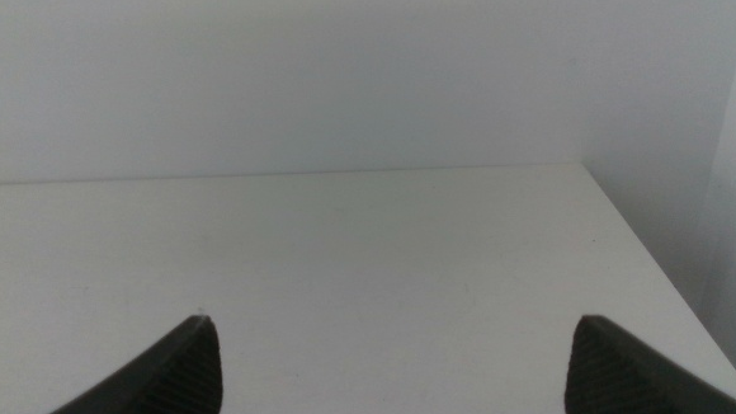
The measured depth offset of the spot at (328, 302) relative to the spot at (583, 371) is 33.1 cm.
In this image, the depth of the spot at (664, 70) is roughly 60.0 cm.
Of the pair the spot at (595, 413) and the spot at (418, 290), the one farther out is the spot at (418, 290).
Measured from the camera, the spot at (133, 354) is 39.9 cm away.
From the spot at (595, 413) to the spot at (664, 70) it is 58.8 cm.
